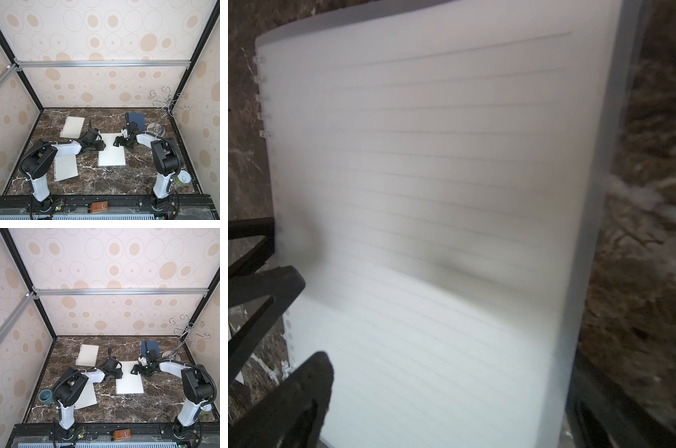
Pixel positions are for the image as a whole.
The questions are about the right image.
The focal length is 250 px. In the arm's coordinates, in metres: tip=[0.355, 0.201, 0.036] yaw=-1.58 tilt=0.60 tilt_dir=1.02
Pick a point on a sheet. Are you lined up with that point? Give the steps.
Sheet: at (436, 174)
Where the gripper would land, going straight down: (471, 332)
Gap right in the picture ≈ -0.018 m
Gap up in the picture ≈ 0.067 m
Picture right, in the arm's axes = (cos(yaw), sin(yaw)) = (cos(-1.58), sin(-1.58)) = (-0.009, -1.000)
Picture up, in the arm's axes = (-sin(yaw), cos(yaw)) = (1.000, -0.009)
Move = gap right · picture right + gap up · picture up = -0.018 · (-0.009, -1.000) + 0.067 · (1.000, -0.009) = (0.067, 0.017) m
Target = tip + move = (0.355, 0.201) + (0.067, 0.017) = (0.422, 0.218) m
Length of the move = √(0.067² + 0.017²) = 0.069 m
Lined up (within 0.02 m)? 0.069 ≥ 0.02, so no
